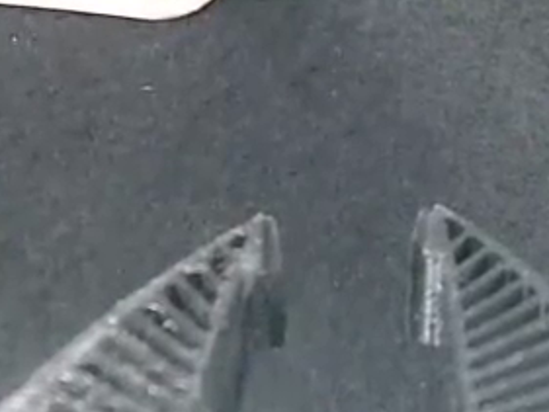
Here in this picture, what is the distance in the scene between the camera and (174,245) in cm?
19.9

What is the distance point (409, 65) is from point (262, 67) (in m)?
0.035

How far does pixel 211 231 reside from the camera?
0.200 m

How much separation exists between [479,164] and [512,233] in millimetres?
17

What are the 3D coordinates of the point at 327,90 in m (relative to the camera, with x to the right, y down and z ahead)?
(0.012, -0.027, 0.209)

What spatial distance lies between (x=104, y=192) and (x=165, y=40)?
0.040 metres

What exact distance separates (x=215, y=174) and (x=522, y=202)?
7.0cm

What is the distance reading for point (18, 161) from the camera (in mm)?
207

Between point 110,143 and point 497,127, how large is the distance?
90 mm

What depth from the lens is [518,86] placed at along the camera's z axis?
20.8cm

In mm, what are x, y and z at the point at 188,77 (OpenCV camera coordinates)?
(-21, -31, 212)

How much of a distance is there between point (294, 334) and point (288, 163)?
1.52 inches

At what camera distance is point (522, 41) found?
21.1 cm

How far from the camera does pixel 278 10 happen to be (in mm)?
217

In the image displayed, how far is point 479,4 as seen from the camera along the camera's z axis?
0.706ft

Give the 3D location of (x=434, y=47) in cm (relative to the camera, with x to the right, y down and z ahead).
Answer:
(3.9, -3.8, 21.2)

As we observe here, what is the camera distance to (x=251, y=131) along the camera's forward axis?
20.7 cm

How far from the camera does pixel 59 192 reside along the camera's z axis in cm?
20.4
